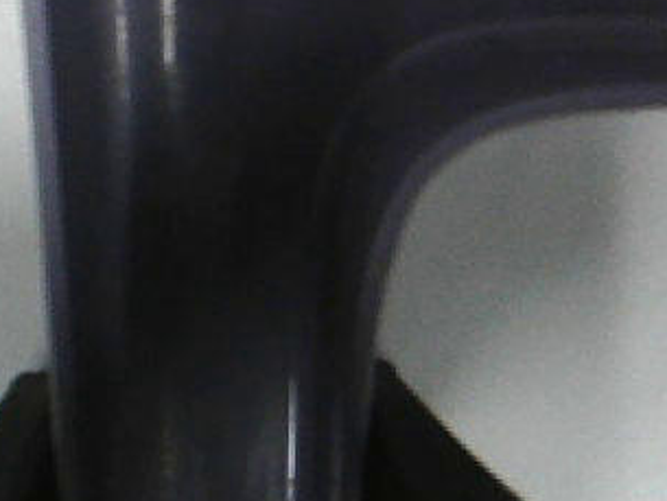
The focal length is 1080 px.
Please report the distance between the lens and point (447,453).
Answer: 9.9 centimetres
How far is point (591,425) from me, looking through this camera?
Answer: 12.6 centimetres
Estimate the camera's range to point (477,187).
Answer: 11.6 centimetres
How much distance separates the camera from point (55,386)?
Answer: 11.9 centimetres
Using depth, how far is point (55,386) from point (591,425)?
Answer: 5.9 centimetres
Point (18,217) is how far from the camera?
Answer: 11.2 centimetres
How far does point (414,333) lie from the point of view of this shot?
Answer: 12.1 centimetres
